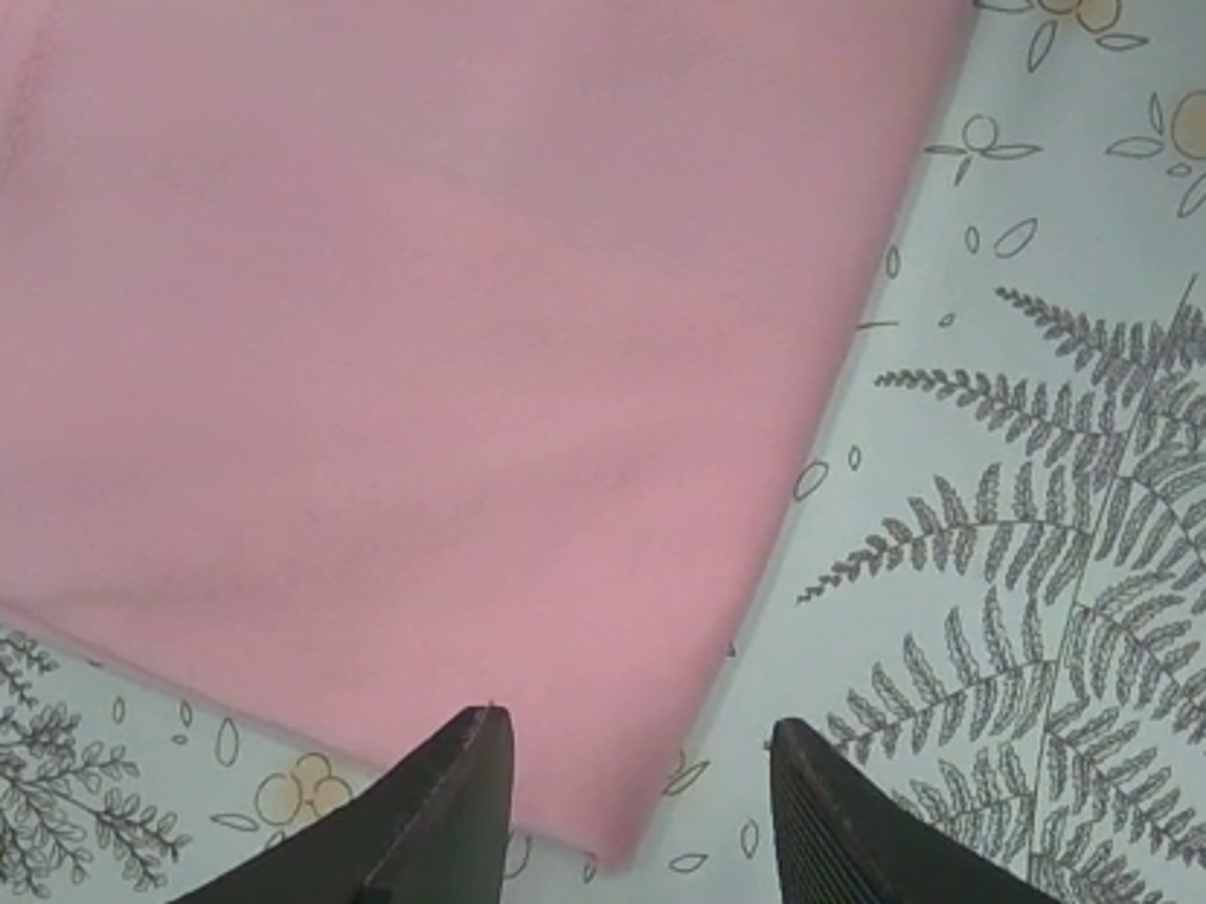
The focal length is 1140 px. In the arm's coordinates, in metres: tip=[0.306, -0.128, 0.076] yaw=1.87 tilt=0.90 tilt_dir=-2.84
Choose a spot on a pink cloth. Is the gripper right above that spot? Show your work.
Pink cloth: pixel (321, 300)
Spot straight below the gripper: (634, 705)
Gap right in the image ≈ -0.060 m
Gap up in the image ≈ 0.075 m
Image right, in the arm's axes = (cos(yaw), sin(yaw)) = (cos(1.87), sin(1.87)) = (-0.295, 0.956)
Image up, in the arm's axes = (-sin(yaw), cos(yaw)) = (-0.956, -0.295)
Move = gap right · image right + gap up · image up = -0.060 · (-0.295, 0.956) + 0.075 · (-0.956, -0.295) = (-0.054, -0.079) m
Goal = tip + move = (0.306, -0.128) + (-0.054, -0.079) = (0.252, -0.207) m
Length of the move = √((-0.054)² + (-0.079)²) = 0.096 m
Lined up (within 0.02 m)? 0.096 ≥ 0.02, so no
